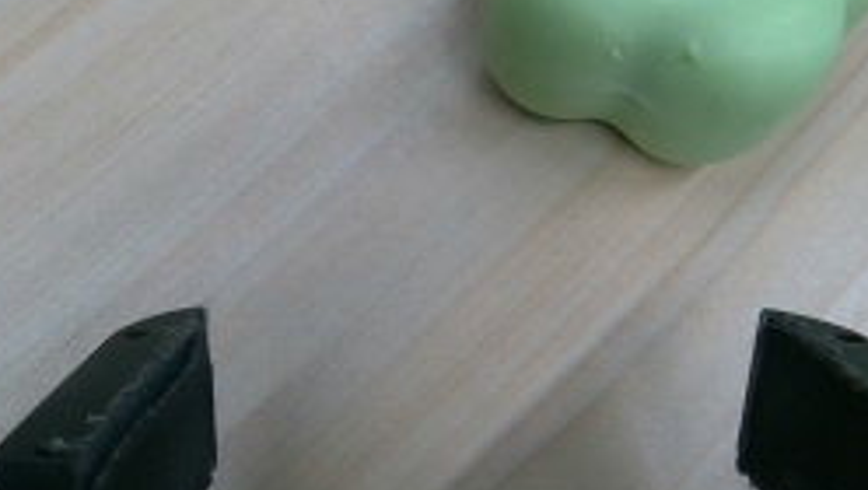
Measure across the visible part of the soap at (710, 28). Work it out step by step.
Physical size ≈ 5.2 cm
Edges: (481, 28), (848, 28)
Size in the image = 848 - 481 = 367 px
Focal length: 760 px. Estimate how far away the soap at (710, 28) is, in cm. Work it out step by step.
Distance = focal length · physical size / size in the image = 760 · 5.2 / 367 = 10.8 cm
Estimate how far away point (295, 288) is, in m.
0.126
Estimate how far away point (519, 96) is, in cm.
12.5
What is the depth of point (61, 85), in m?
0.132
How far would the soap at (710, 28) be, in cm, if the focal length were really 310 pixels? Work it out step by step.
Distance = focal length · physical size / size in the image = 310 · 5.2 / 367 = 4.4 cm
